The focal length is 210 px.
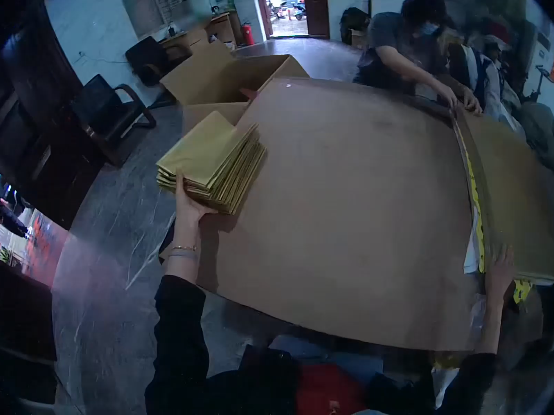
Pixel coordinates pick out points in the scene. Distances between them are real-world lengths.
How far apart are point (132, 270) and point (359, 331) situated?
1328 mm

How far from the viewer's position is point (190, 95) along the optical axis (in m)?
0.976

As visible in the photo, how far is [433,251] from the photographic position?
0.423 meters

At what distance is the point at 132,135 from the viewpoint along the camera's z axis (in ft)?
6.216

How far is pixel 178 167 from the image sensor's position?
1.511ft

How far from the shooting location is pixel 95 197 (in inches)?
60.58

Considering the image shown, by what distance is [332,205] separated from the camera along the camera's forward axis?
49.9 centimetres

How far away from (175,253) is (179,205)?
10.6 cm

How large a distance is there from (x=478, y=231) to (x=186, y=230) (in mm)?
731

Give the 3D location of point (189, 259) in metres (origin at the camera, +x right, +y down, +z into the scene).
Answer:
(-0.174, 0.103, 0.388)

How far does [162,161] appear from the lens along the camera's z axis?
18.56 inches

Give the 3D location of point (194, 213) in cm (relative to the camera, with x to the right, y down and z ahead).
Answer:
(-17.8, 1.3, 43.1)

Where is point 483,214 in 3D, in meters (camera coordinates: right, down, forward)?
(0.580, 0.017, 0.381)

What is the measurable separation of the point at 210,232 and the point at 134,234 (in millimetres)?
1129

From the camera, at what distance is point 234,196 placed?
1.805ft

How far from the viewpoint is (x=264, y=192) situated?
54.9cm
